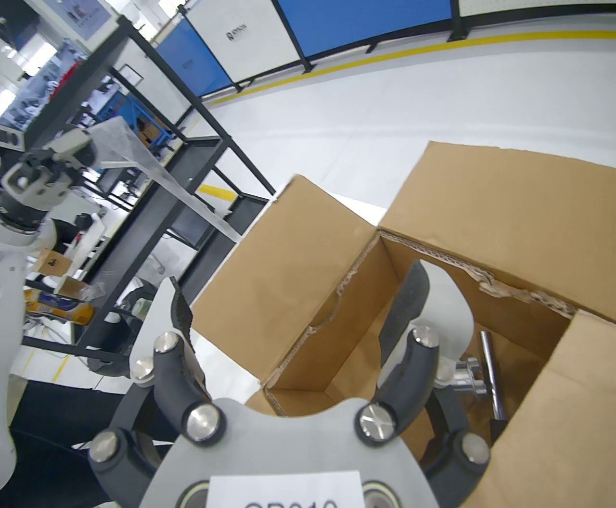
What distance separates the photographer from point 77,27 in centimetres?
221.4

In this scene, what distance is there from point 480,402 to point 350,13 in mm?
2675

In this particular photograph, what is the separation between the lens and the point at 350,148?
5.146 feet

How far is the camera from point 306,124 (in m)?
2.003

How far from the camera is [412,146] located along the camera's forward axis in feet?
4.249

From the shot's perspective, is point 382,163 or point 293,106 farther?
point 293,106

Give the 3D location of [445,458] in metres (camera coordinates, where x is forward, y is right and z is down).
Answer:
(0.062, 0.041, 0.058)

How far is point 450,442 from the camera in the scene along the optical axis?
0.213 feet

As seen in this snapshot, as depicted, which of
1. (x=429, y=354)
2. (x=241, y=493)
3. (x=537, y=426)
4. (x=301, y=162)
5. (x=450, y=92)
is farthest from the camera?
(x=301, y=162)

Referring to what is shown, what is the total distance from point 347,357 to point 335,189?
4.116 feet

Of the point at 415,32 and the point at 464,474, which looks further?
the point at 415,32

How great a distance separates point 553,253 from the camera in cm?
17.4

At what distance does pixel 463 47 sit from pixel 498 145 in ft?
3.413

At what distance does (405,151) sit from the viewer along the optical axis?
130.5 centimetres

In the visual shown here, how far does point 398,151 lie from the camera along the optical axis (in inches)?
52.60

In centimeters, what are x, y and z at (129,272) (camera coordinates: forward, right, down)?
(62.4, -47.5, 5.1)

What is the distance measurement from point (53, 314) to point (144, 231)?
0.313 metres

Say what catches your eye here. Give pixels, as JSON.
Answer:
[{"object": "black rack", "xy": [159, 115]}]
